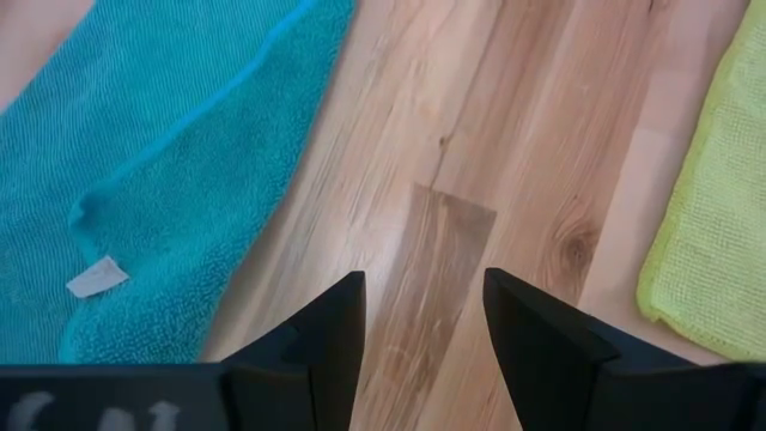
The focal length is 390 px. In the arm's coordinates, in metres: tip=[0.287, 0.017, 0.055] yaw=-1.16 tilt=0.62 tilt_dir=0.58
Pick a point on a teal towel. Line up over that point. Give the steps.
Teal towel: pixel (156, 126)
Spot straight below the gripper: (428, 300)
Offset right in the picture ≈ -0.138 m
Offset up in the picture ≈ 0.089 m
Picture right, in the arm's axes = (cos(yaw), sin(yaw)) = (cos(-1.16), sin(-1.16)) = (0.399, -0.917)
Picture up, in the arm's axes = (-sin(yaw), cos(yaw)) = (0.917, 0.399)
Move = offset right * picture right + offset up * picture up = -0.138 * (0.399, -0.917) + 0.089 * (0.917, 0.399) = (0.027, 0.162) m
Target = tip + move = (0.287, 0.017) + (0.027, 0.162) = (0.314, 0.179) m
Length of the move = sqrt(0.027^2 + 0.162^2) = 0.164 m
Already lined up (within 0.02 m)? 0.164 >= 0.02, so no
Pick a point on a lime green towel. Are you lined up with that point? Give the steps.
Lime green towel: pixel (703, 274)
Spot straight below the gripper: (428, 300)
Offset right in the picture ≈ 0.113 m
Offset up in the picture ≈ 0.009 m
Picture right, in the arm's axes = (cos(yaw), sin(yaw)) = (cos(-1.16), sin(-1.16)) = (0.399, -0.917)
Picture up, in the arm's axes = (-sin(yaw), cos(yaw)) = (0.917, 0.399)
Move = offset right * picture right + offset up * picture up = 0.113 * (0.399, -0.917) + 0.009 * (0.917, 0.399) = (0.053, -0.100) m
Target = tip + move = (0.287, 0.017) + (0.053, -0.100) = (0.340, -0.083) m
Length of the move = sqrt(0.053^2 + (-0.100)^2) = 0.113 m
Lined up (within 0.02 m)? 0.113 >= 0.02, so no
